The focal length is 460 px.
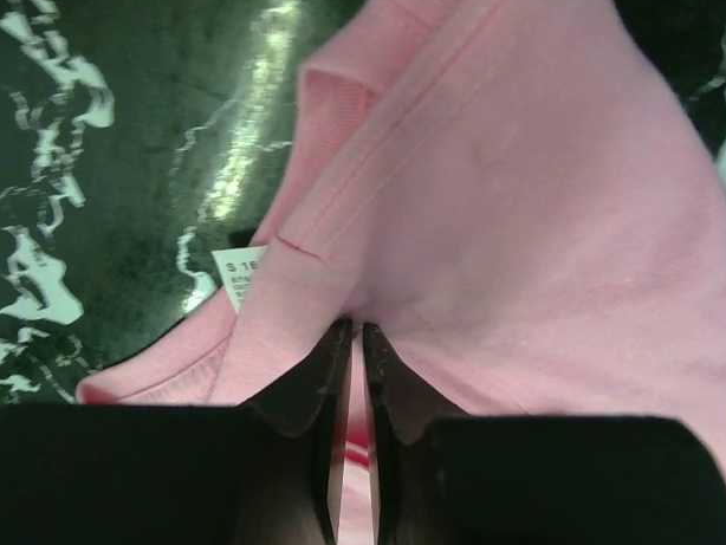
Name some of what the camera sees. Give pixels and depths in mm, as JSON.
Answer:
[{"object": "white label", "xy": [242, 276], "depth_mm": 143}]

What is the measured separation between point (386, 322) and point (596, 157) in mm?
75

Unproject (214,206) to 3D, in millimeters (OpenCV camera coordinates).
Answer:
(-43, -19, 132)

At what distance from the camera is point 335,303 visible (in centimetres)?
14.6

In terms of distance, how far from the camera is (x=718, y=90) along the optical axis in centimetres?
10.1

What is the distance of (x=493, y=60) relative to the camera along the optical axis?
0.103m

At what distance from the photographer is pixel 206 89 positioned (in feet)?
0.375

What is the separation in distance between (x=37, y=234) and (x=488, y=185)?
0.140 meters

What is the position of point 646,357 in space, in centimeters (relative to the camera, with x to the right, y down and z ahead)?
(8.6, 2.6, 13.9)

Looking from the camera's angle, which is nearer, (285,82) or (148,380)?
(285,82)

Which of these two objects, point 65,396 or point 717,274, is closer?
point 717,274

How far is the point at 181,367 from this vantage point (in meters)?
0.167

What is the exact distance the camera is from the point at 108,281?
0.154 m

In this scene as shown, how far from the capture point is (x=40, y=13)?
0.109 meters

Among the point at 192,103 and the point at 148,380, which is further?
the point at 148,380

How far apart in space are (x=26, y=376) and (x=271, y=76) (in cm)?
16.7

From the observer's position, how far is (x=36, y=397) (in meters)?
0.195

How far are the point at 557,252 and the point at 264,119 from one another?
85mm
